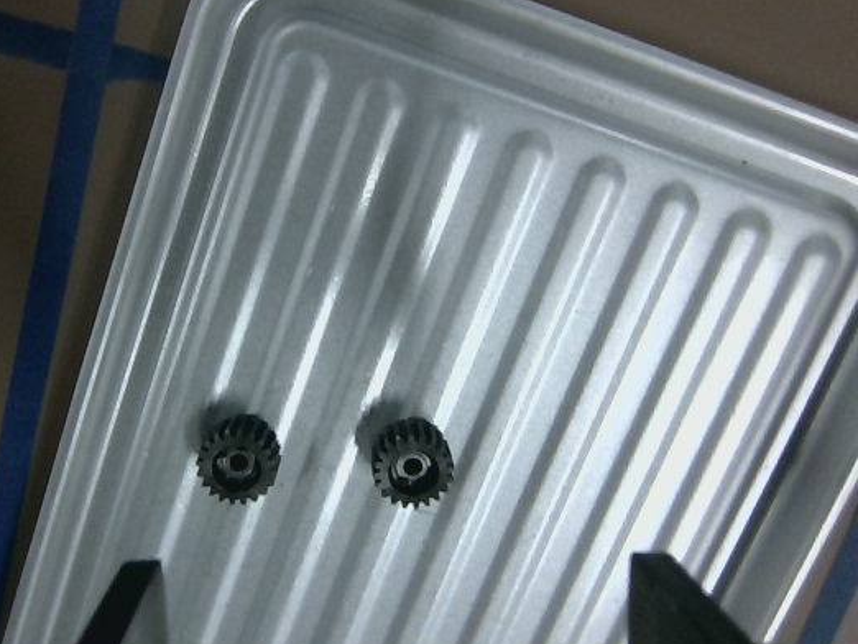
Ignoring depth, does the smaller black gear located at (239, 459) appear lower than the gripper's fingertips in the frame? no
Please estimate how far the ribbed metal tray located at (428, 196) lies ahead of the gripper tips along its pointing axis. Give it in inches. 1.9
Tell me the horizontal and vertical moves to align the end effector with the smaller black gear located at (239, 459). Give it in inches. left by 1.5, up by 0.3
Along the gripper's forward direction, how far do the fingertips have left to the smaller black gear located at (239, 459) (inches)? 2.0
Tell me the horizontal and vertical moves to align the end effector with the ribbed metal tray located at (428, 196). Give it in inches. right by 0.5, up by 3.1
